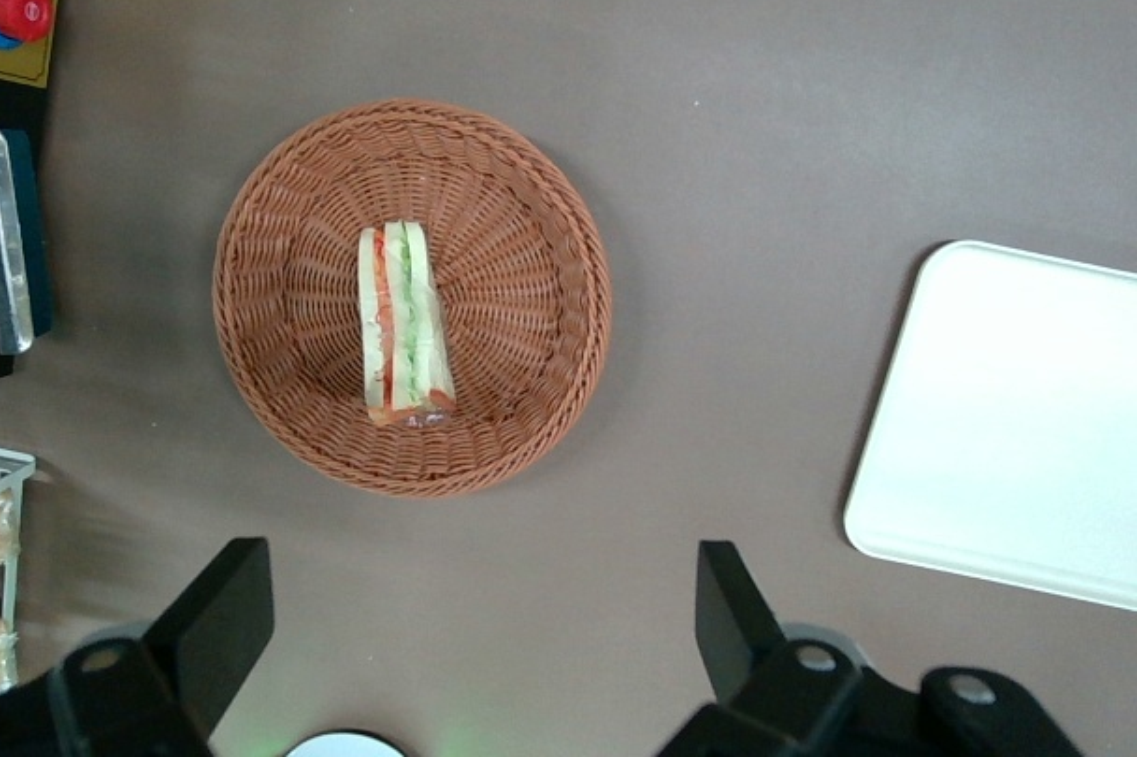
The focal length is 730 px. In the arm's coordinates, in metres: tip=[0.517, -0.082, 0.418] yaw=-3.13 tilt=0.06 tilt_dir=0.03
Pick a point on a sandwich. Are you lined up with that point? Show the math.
Sandwich: at (404, 326)
Going straight down, the gripper lands at: (558, 299)
Offset right in the image ≈ -0.101 m
Offset up in the image ≈ -0.008 m
Image right, in the arm's axes = (cos(yaw), sin(yaw)) = (cos(-3.13), sin(-3.13)) = (-1.000, -0.012)
Image up, in the arm's axes = (-sin(yaw), cos(yaw)) = (0.012, -1.000)
Move = offset right × image right + offset up × image up = -0.101 × (-1.000, -0.012) + (-0.008) × (0.012, -1.000) = (0.101, 0.009) m
New position = tip + move = (0.517, -0.082) + (0.101, 0.009) = (0.618, -0.073) m
Length of the move = √(0.101² + 0.009²) = 0.101 m
Lined up (within 0.02 m)? 0.101 ≥ 0.02, so no
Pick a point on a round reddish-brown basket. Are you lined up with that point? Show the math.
Round reddish-brown basket: at (539, 234)
Going straight down, the gripper lands at: (558, 299)
Offset right in the image ≈ -0.013 m
Offset up in the image ≈ 0.049 m
Image right, in the arm's axes = (cos(yaw), sin(yaw)) = (cos(-3.13), sin(-3.13)) = (-1.000, -0.012)
Image up, in the arm's axes = (-sin(yaw), cos(yaw)) = (0.012, -1.000)
Move = offset right × image right + offset up × image up = -0.013 × (-1.000, -0.012) + 0.049 × (0.012, -1.000) = (0.014, -0.049) m
New position = tip + move = (0.517, -0.082) + (0.014, -0.049) = (0.531, -0.131) m
Length of the move = √(0.014² + (-0.049)²) = 0.051 m
Lined up (within 0.02 m)? 0.051 ≥ 0.02, so no
